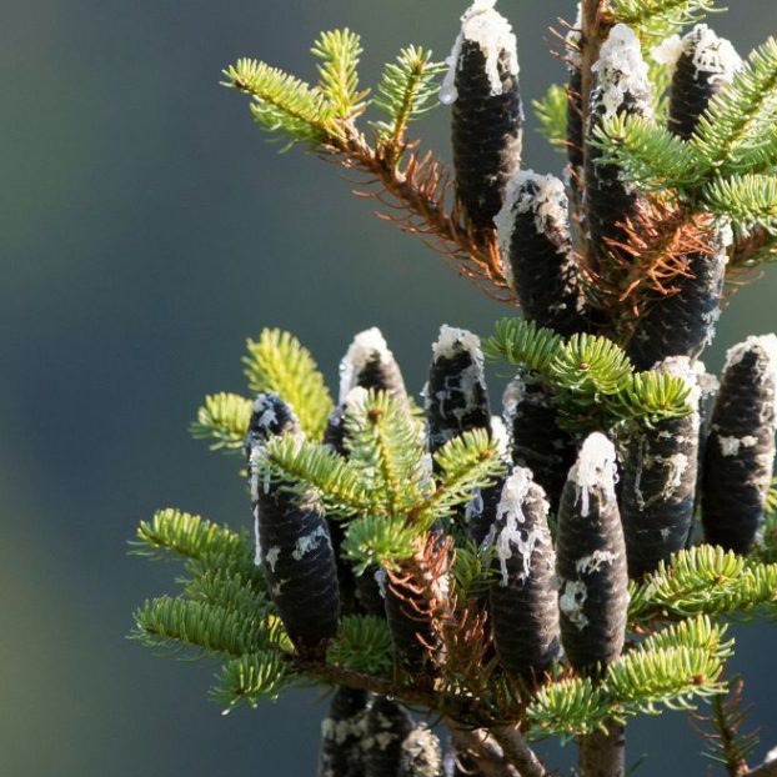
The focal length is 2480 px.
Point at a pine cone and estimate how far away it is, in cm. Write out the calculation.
Position in the image: (291, 537)
Edges: (261, 394), (317, 657)
Size in the image = sqrt((317 - 261)^2 + (657 - 394)^2) = 269 px
Physical size: about 8.5 cm
Depth = focal length * physical size / size in the image = 2480 * 8.5 / 269 = 78.4 cm
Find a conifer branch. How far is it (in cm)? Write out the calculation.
Position in the image: (382, 159)
Edges: (242, 59), (502, 276)
Size in the image = sqrt((502 - 242)^2 + (276 - 59)^2) = 339 px
Physical size: about 11.7 cm
Depth = focal length * physical size / size in the image = 2480 * 11.7 / 339 = 85.6 cm
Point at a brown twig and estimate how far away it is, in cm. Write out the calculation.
Position in the image: (425, 207)
Edges: (347, 134), (512, 297)
Size in the image = sqrt((512 - 347)^2 + (297 - 134)^2) = 232 px
Physical size: about 8.1 cm
Depth = focal length * physical size / size in the image = 2480 * 8.1 / 232 = 86.6 cm
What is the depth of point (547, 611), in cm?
77.4
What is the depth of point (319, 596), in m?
0.790
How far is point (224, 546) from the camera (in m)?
0.860
